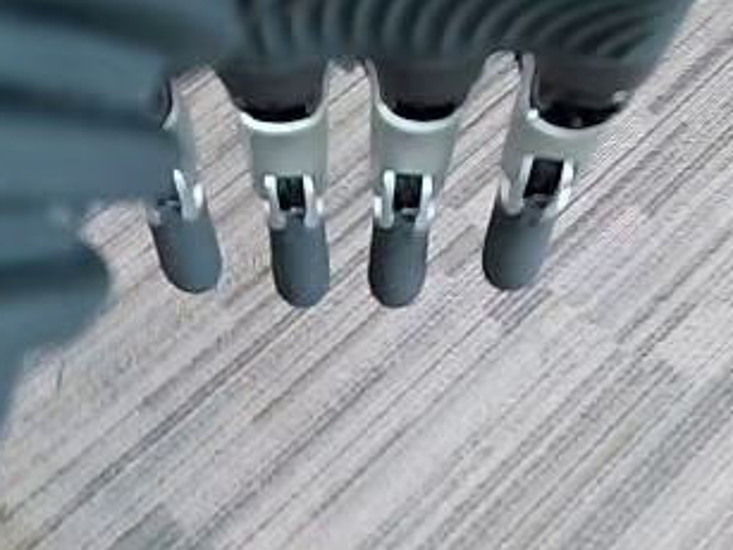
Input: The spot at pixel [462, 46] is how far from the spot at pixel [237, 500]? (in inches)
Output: Roughly 21.4 inches
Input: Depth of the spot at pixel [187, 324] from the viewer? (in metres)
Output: Roughly 0.650 metres
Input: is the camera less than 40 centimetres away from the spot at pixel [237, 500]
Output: Nope
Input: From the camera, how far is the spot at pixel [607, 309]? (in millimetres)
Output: Roughly 676 millimetres
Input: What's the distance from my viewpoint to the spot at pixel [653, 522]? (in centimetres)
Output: Roughly 59.8 centimetres
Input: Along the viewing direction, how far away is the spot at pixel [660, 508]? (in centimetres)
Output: Roughly 60.3 centimetres
